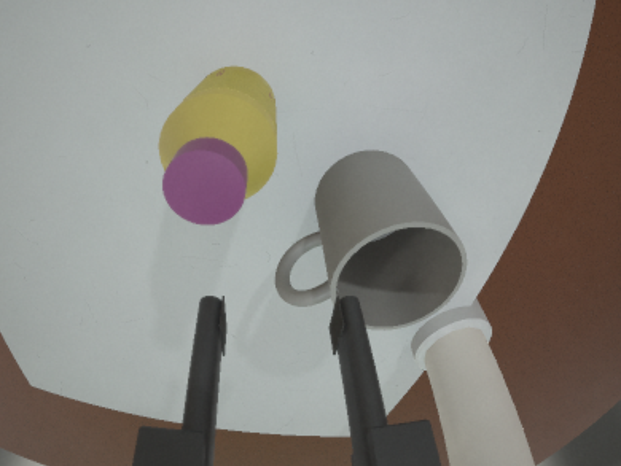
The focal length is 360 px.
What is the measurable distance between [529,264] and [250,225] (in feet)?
4.758

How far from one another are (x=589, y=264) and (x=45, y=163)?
1.976 meters

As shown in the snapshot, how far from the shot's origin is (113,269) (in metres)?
0.281

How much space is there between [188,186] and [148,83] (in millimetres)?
126

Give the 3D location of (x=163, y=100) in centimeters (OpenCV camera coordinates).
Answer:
(-9.3, -8.5, 20.6)

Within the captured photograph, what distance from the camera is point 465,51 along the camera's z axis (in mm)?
204

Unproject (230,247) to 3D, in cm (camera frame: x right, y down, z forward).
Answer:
(-6.3, 1.1, 27.6)

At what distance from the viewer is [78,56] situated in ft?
0.587

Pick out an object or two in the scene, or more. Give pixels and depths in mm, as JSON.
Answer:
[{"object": "bottle", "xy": [217, 145], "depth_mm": 119}, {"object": "mug", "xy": [387, 264], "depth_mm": 254}]

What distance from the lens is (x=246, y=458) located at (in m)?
2.262

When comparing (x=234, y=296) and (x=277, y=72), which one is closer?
(x=277, y=72)

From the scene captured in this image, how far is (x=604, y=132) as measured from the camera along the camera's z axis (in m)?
1.011

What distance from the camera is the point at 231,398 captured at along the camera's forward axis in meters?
0.411

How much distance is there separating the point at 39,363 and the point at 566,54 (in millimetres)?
664

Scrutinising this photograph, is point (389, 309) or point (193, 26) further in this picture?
point (389, 309)

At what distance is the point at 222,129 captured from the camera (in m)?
0.128

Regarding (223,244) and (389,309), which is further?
(223,244)

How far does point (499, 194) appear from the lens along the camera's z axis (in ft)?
0.886
